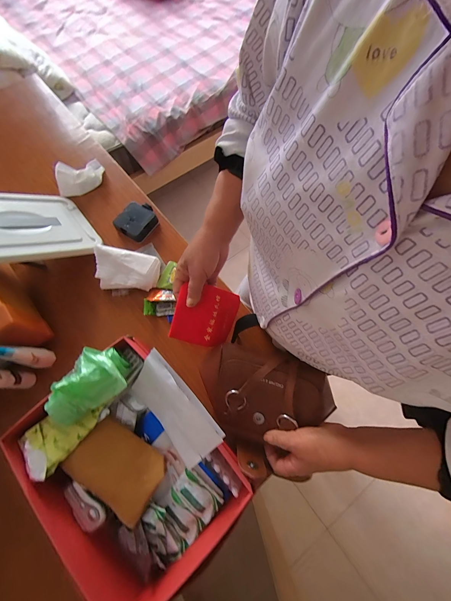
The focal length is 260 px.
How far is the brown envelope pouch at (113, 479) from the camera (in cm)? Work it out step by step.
Edge pixels: (83, 440), (150, 498)
Physical span ≈ 12.6 cm
Span in the image = √((150 − 83)² + (498 − 440)²) = 89 px
Distance from the camera = focal length × physical span ÷ span in the image = 260 × 12.6 ÷ 89 = 36.8 cm
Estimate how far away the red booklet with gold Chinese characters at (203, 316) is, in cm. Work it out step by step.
Edge pixels: (175, 307), (234, 323)
Physical span ≈ 10.3 cm
Span in the image = √((234 − 175)² + (323 − 307)²) = 61 px
Distance from the camera = focal length × physical span ÷ span in the image = 260 × 10.3 ÷ 61 = 43.9 cm
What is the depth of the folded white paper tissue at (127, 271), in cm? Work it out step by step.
Edge pixels: (95, 267), (160, 267)
Physical span ≈ 13.2 cm
Span in the image = 160 − 95 = 65 px
Distance from the camera = focal length × physical span ÷ span in the image = 260 × 13.2 ÷ 65 = 52.8 cm
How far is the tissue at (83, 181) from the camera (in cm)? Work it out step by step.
Edge pixels: (54, 173), (104, 173)
Physical span ≈ 11.9 cm
Span in the image = 104 − 54 = 50 px
Distance from the camera = focal length × physical span ÷ span in the image = 260 × 11.9 ÷ 50 = 61.9 cm
